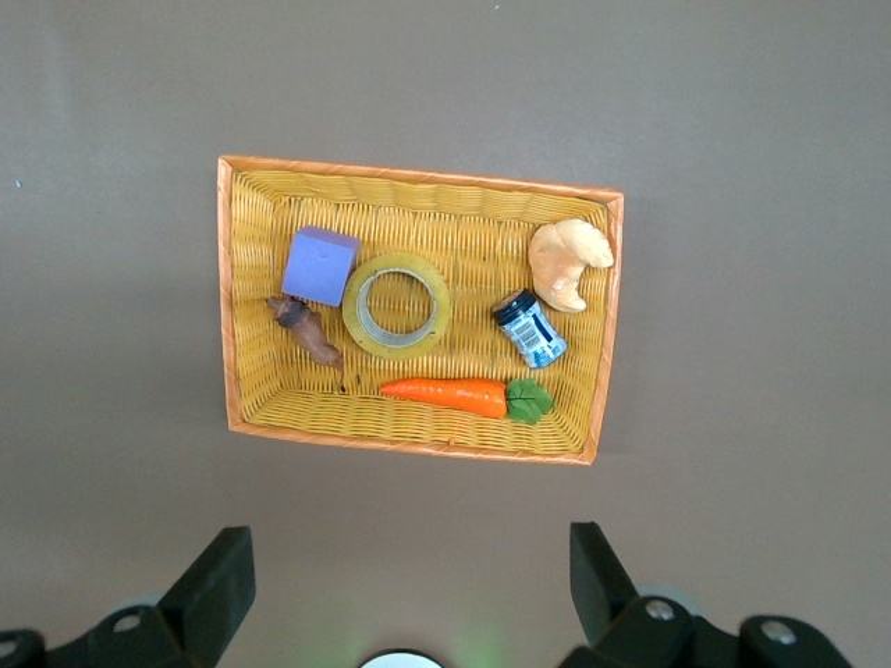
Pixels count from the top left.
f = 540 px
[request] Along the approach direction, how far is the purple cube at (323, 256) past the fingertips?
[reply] 378 millimetres
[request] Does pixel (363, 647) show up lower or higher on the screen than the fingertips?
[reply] lower
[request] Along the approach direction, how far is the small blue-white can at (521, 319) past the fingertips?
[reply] 401 millimetres
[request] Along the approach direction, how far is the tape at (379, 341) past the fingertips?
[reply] 416 millimetres
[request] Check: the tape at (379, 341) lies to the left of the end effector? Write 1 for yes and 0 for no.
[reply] 1
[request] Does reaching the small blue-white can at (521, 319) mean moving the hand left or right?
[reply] right
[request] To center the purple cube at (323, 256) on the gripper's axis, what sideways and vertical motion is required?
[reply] left: 108 millimetres, then up: 95 millimetres
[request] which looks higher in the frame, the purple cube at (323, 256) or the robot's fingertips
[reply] the purple cube at (323, 256)
